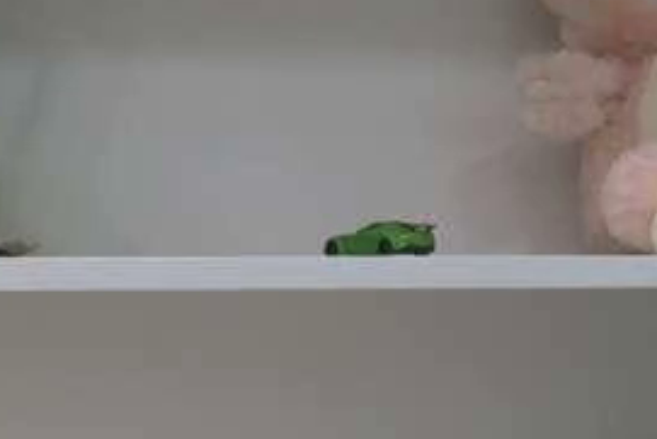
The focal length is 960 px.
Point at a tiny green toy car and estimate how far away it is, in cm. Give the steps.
Location: (381, 238)
Edges: (327, 240), (432, 236)
Size in pixels = √((432 - 327)² + (240 - 236)²) = 105 px
Physical size ≈ 7.3 cm
Distance from the camera = focal length × physical size / size in pixels = 960 × 7.3 / 105 = 66.7 cm
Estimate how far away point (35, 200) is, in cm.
75.1
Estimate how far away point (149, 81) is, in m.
0.751
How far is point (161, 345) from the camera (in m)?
0.767
